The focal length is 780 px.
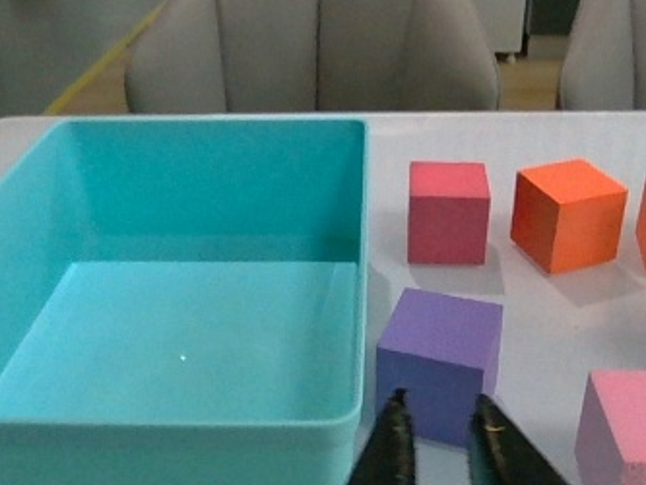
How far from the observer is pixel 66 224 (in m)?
0.595

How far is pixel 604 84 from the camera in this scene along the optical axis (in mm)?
961

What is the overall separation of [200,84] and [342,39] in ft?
0.642

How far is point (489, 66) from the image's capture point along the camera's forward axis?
929 mm

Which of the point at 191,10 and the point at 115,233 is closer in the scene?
the point at 115,233

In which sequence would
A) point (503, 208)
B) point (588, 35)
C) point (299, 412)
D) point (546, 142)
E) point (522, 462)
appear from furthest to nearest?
point (588, 35) → point (546, 142) → point (503, 208) → point (299, 412) → point (522, 462)

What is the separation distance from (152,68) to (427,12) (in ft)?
1.163

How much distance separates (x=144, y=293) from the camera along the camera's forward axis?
57.0 centimetres

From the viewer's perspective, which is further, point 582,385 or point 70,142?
point 70,142

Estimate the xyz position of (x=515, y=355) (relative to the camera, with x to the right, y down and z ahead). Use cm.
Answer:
(12.5, 7.3, 49.9)

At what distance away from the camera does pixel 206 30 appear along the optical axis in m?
1.013

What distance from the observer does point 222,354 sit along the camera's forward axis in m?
0.512

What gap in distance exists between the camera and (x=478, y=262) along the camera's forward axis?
1.912 ft

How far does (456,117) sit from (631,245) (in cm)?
29.4

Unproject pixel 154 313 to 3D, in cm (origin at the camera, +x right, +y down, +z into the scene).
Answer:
(-11.9, 5.0, 55.2)

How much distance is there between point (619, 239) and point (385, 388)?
10.24 inches

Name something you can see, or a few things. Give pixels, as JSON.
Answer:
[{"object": "turquoise bin", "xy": [99, 472]}]

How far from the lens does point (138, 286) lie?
58.0 cm
